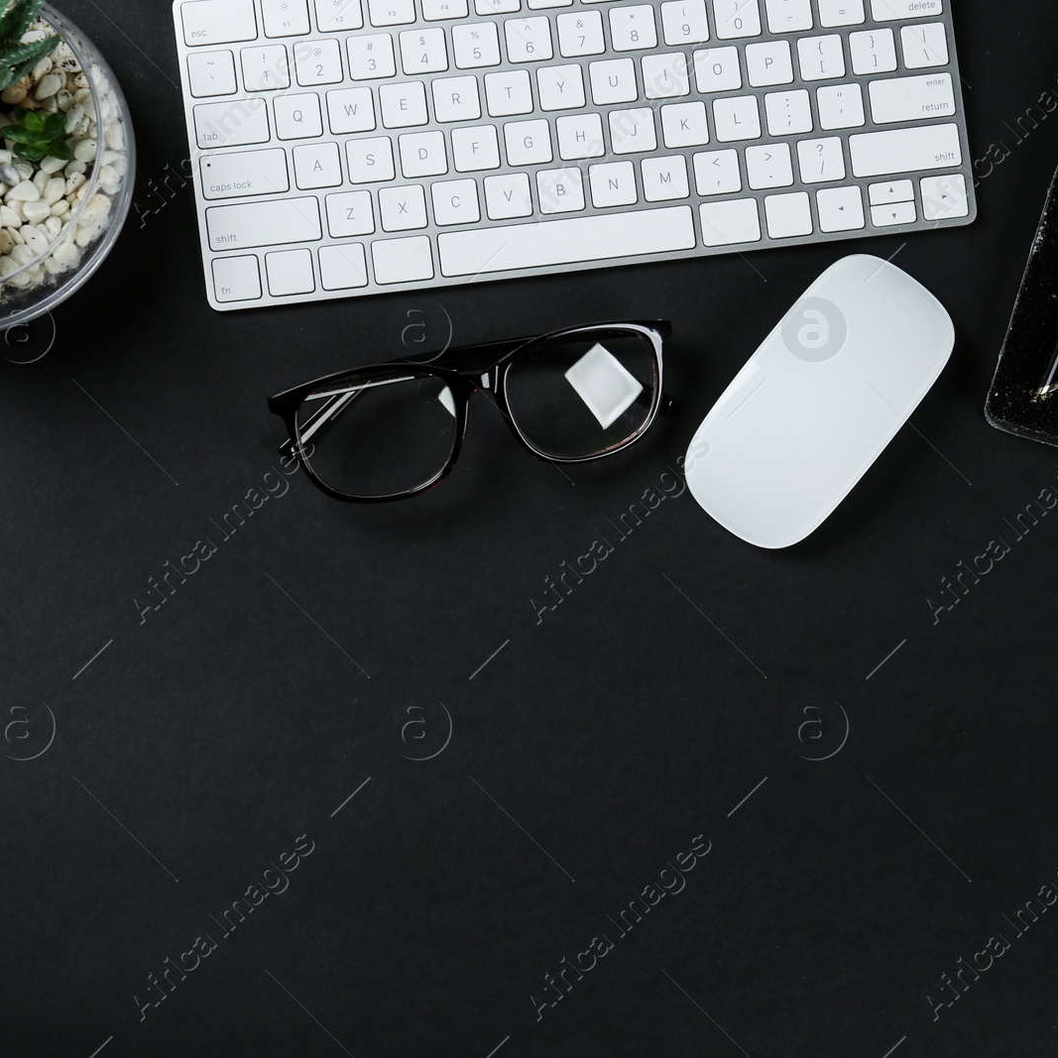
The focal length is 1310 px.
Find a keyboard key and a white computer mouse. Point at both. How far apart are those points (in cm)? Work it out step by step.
Keyboard key: pixel (568, 241), depth ≈ 47.9 cm
White computer mouse: pixel (820, 400), depth ≈ 46.7 cm
Gap in the image plane ≈ 10.8 cm
Depth gap = 47.9 - 46.7 = 1.2 cm
Distance = √(gap in the image plane² + depth gap²) = √(10.8² + 1.2²) = 10.9 cm
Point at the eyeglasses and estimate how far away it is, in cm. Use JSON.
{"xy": [431, 407], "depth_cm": 49.6}
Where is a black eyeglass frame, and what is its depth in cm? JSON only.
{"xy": [466, 384], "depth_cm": 48.2}
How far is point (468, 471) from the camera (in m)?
0.50
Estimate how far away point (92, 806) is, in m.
0.49
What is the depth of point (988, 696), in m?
0.49
